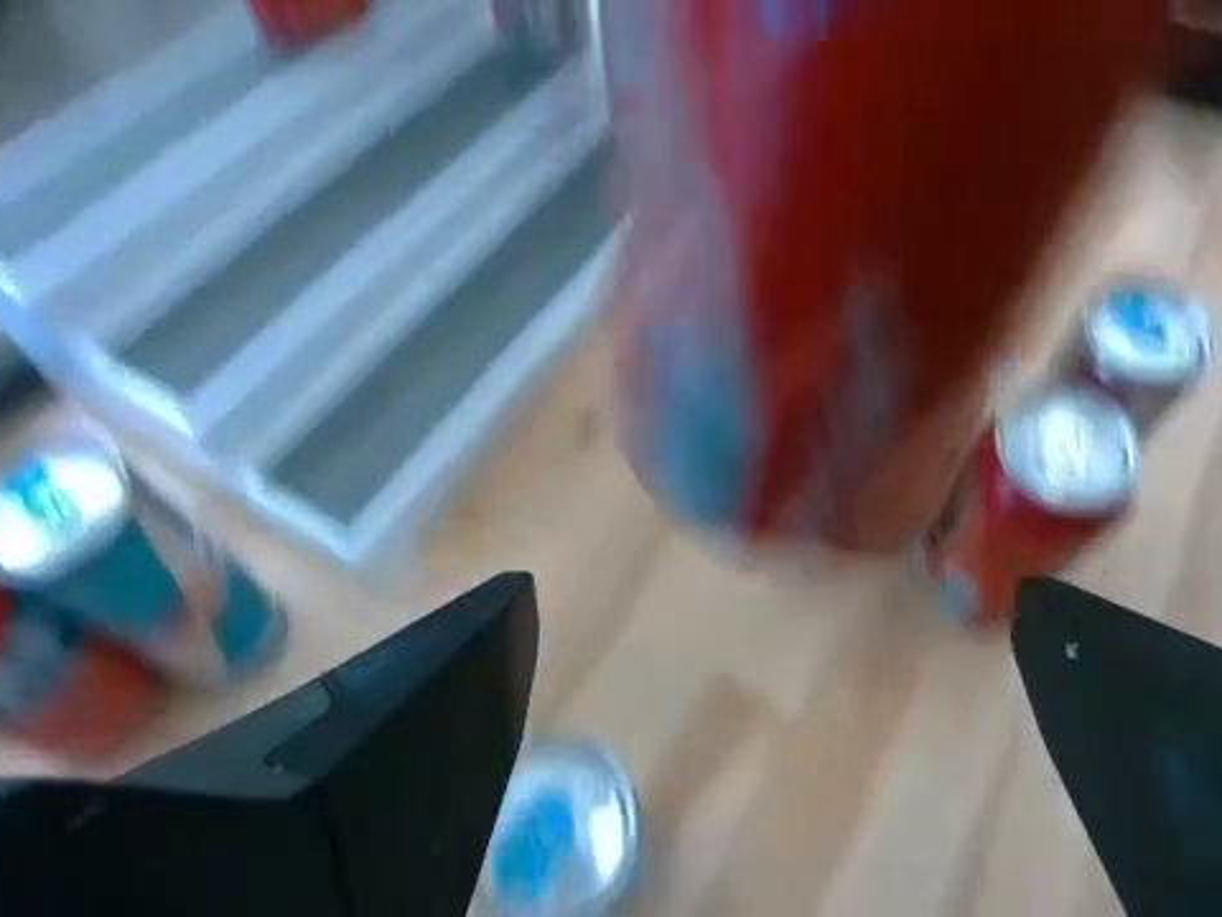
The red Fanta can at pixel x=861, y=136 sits 84 mm from the camera.
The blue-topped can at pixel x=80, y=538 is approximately 51 mm in width.
